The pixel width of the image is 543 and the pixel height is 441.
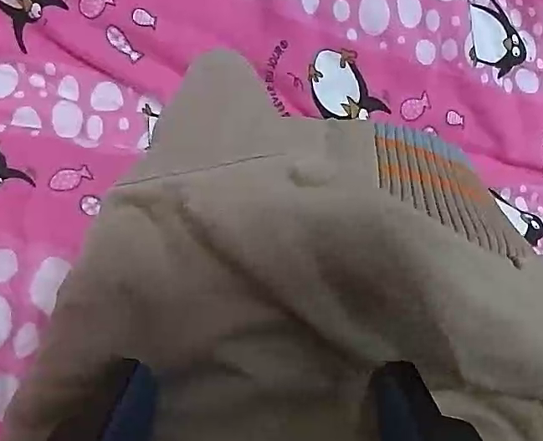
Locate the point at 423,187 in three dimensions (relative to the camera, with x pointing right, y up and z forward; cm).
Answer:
(4.4, 1.0, 14.5)

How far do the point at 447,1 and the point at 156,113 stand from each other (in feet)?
0.591

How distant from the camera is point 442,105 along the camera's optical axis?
0.963 feet

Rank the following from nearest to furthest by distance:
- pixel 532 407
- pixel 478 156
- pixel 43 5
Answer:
1. pixel 532 407
2. pixel 43 5
3. pixel 478 156

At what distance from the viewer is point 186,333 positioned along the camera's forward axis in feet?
0.365

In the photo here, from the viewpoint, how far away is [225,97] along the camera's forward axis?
0.151m

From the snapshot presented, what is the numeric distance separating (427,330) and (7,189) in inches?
6.63

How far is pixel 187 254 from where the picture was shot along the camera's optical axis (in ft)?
0.376

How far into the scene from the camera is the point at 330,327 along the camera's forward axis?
11.0cm

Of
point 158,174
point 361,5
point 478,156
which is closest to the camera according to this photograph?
point 158,174

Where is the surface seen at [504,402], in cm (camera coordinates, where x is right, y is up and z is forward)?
(5.3, -4.1, 10.3)

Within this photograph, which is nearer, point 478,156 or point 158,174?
point 158,174

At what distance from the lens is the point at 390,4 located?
269mm

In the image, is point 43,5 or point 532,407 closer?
point 532,407

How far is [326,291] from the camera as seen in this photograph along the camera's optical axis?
0.359 feet

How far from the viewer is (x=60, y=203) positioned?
193mm

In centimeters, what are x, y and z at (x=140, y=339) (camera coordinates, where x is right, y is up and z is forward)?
(-2.9, -2.7, 11.1)

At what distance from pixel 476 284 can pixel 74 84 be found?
22.8 cm

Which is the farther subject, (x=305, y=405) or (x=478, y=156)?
(x=478, y=156)

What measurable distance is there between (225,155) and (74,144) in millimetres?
126

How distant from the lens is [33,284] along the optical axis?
15.7cm

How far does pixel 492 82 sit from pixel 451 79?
0.096ft

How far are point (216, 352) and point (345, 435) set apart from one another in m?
0.033
